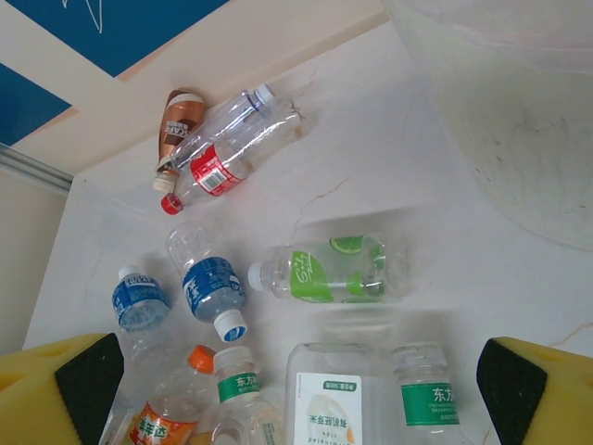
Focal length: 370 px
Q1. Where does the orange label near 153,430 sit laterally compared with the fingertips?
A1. 146 millimetres to the left

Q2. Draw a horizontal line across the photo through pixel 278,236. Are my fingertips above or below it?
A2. below

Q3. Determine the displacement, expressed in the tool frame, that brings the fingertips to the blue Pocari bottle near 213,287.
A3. 91 millimetres to the left, 168 millimetres down, 250 millimetres forward

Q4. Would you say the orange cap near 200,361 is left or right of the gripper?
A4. left

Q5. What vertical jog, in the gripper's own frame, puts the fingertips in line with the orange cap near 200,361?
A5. 236 millimetres down

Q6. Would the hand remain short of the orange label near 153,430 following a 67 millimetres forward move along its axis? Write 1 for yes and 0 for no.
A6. 1

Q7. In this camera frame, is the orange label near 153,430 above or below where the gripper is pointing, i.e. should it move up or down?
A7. down

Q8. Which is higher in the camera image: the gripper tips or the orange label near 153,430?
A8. the gripper tips

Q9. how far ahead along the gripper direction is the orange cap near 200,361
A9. 212 millimetres

